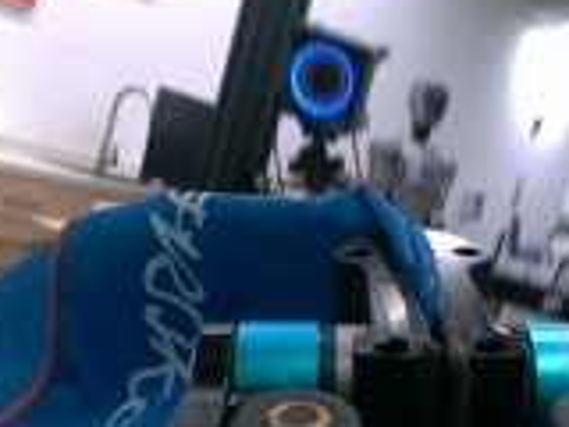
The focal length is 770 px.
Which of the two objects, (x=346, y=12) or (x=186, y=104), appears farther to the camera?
(x=346, y=12)

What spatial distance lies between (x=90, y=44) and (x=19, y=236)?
41.91 inches

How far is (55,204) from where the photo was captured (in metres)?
2.891

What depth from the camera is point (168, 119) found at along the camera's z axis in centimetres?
292.5

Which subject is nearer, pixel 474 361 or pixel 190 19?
pixel 474 361

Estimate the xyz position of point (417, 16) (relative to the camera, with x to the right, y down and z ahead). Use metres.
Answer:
(0.867, -1.265, 5.019)

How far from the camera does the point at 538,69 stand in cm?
610.3

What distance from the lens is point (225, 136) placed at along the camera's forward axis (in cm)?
126.1

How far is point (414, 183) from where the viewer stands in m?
3.376

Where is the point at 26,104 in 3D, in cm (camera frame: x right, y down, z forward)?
(-107.3, -44.9, 333.9)

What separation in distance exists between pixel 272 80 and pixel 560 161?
513.5 cm

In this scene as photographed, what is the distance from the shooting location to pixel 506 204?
6108mm

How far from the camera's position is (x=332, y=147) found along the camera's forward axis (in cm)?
111.8

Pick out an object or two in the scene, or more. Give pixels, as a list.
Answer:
- blue cap [23,425]

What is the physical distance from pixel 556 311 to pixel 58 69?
2.929 m

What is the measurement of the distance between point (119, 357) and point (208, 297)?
0.83 inches

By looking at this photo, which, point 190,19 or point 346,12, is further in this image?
point 346,12

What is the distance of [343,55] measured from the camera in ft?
3.425
